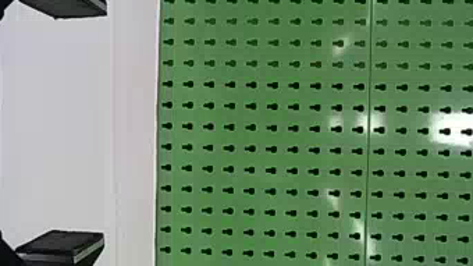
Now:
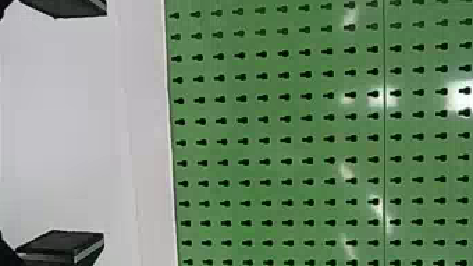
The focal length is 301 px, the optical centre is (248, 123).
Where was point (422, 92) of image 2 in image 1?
[404, 130]
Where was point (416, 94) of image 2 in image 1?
[399, 131]
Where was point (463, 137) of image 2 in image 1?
[443, 176]
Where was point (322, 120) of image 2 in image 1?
[307, 152]
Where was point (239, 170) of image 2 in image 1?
[223, 198]
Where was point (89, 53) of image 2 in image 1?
[80, 74]
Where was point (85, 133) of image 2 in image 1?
[69, 153]
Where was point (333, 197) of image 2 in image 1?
[315, 229]
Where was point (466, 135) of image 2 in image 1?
[446, 174]
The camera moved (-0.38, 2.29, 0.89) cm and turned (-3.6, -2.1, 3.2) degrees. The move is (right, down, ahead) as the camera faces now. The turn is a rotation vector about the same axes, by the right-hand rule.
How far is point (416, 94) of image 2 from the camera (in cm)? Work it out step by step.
Same point in image 1: (399, 131)
Lens distortion: small
Corrected for the turn = (399, 131) rotated by (3.6, 2.1, -3.2) degrees = (413, 103)
Disparity in y = 103 - 94 = 9 px, too small to triangulate
Depth by eye ≈ 68.4 cm
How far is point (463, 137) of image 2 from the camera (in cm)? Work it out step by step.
Same point in image 1: (443, 176)
Lens distortion: small
Corrected for the turn = (443, 176) rotated by (3.6, 2.1, -3.2) degrees = (460, 146)
Disparity in y = 146 - 137 = 9 px, too small to triangulate
Depth by eye ≈ 67.8 cm
